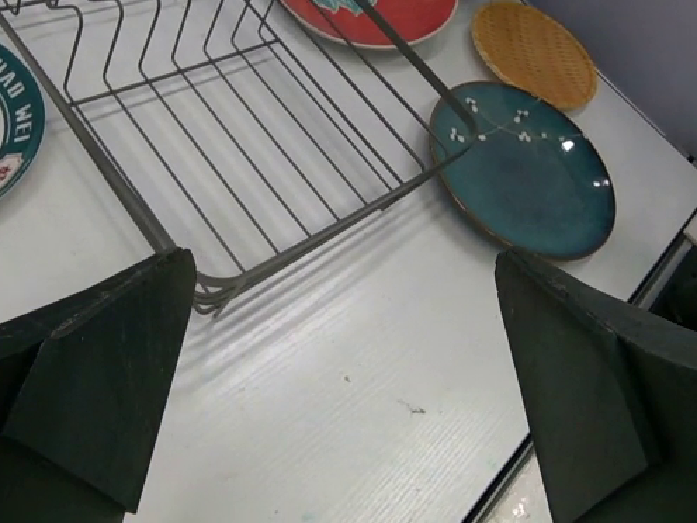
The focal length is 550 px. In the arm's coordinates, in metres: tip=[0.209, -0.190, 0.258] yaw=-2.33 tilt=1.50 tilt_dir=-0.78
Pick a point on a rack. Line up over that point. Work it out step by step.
Rack: pixel (248, 137)
Where the gripper would land: (221, 437)
Offset right in the picture ~ -0.013 m (measured in the arm's xy plane; from this camera angle, the point appears right of the landing spot)
Offset up in the picture ~ 0.239 m
Picture right, in the arm's axes = (cos(yaw), sin(yaw)) = (cos(-2.33), sin(-2.33)) = (-0.688, -0.725)
Picture up, in the arm's axes = (-sin(yaw), cos(yaw)) = (0.725, -0.688)
Move = offset right * picture right + offset up * picture up = -0.013 * (-0.688, -0.725) + 0.239 * (0.725, -0.688) = (0.182, -0.155) m
Target = tip + move = (0.209, -0.190) + (0.182, -0.155) = (0.391, -0.345) m
Distance to move = sqrt(0.182**2 + (-0.155)**2) = 0.239 m
Already lined up (within 0.02 m)? 0.239 >= 0.02, so no
